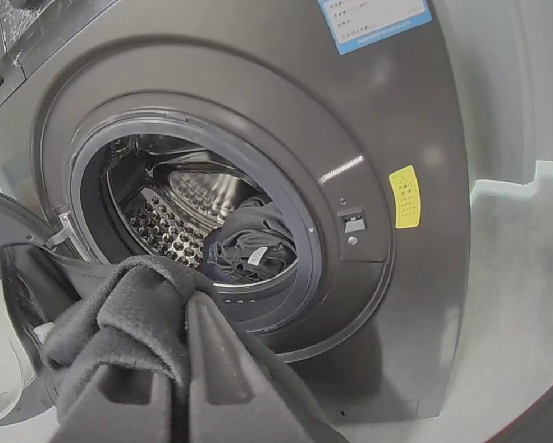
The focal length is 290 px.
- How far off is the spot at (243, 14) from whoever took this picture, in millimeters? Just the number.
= 171
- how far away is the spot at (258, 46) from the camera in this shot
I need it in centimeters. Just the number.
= 18.6
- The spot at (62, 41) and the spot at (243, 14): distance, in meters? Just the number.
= 0.185
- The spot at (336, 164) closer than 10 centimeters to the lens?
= No
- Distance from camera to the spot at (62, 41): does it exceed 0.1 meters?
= Yes
